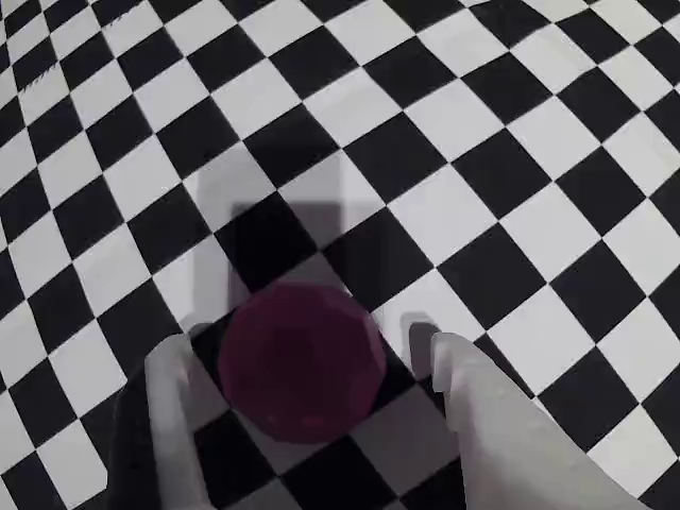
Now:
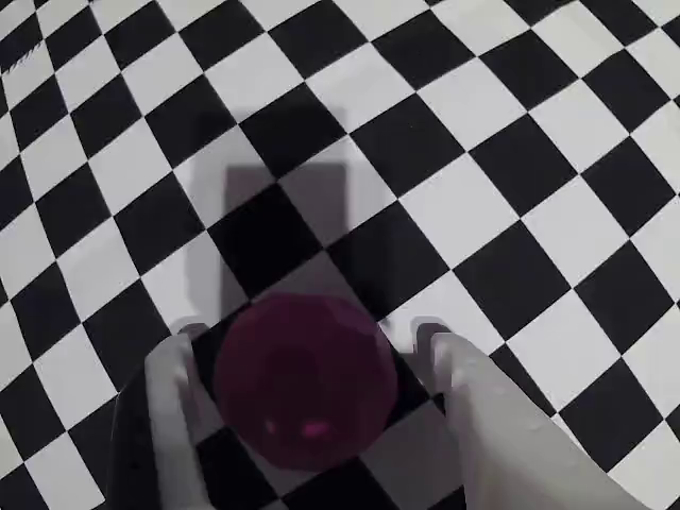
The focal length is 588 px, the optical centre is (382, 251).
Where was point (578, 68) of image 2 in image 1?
[553, 86]
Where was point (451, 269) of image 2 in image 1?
[435, 266]
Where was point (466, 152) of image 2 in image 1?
[449, 163]
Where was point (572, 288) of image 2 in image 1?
[547, 283]
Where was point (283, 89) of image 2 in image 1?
[282, 109]
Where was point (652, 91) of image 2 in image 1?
[624, 104]
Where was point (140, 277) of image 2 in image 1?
[152, 277]
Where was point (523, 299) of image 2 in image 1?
[501, 293]
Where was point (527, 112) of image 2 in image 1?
[505, 126]
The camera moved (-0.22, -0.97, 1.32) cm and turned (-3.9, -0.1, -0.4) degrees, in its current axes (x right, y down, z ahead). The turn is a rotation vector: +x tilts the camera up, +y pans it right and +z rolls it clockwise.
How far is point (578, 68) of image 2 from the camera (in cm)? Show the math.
Same point in image 1: (553, 86)
Lens distortion: too large to triangulate
Depth by eye ≈ 14.3 cm
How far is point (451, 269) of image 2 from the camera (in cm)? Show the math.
Same point in image 1: (435, 266)
Lens distortion: small
Without the rotation = (435, 266) rotated by (3.9, 0.1, 0.4) degrees = (436, 226)
Shift in y = 226 - 269 = -43 px
Pixels from centre = 226 - 251 = -25 px
Depth = (focal length * move down - pixels from centre * move ahead) / shift = (588 * (-0.97) - (-25) * 1.32) / (-43) = (-570.36 - (-33)) / (-43) = -537.36 / (-43) = 12.5 cm
